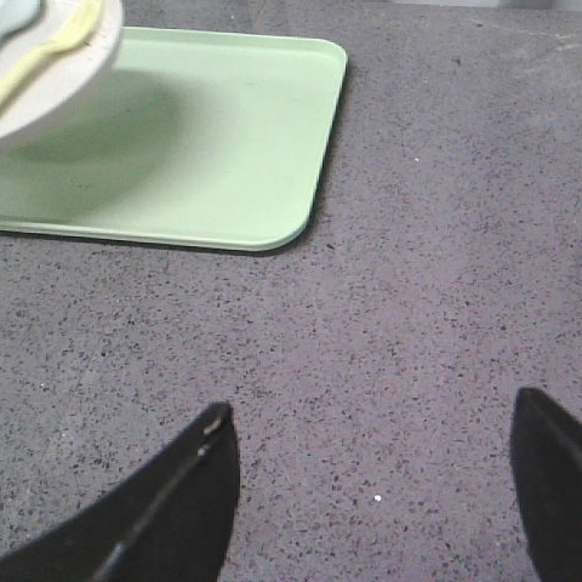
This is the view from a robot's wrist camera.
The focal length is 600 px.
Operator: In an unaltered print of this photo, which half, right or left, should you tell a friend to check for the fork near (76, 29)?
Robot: left
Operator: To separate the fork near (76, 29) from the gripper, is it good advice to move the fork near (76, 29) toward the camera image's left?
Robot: yes
